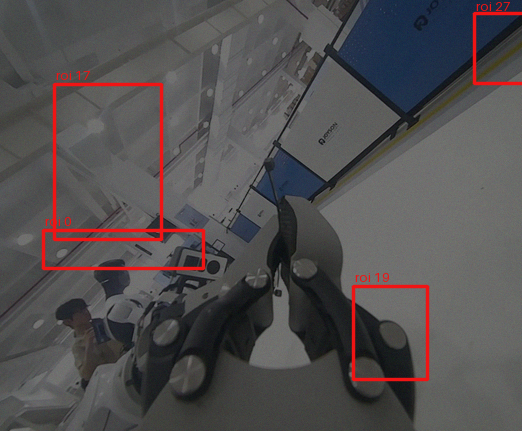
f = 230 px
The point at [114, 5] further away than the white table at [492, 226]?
Yes

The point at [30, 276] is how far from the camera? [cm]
436

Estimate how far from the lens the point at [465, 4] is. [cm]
117

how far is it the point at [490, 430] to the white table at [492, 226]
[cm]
17

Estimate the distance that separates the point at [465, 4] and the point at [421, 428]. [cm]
206

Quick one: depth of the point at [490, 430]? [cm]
12

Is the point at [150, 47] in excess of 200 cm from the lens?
Yes

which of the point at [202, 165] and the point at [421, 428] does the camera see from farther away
point at [202, 165]

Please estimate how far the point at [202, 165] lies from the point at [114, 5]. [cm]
326

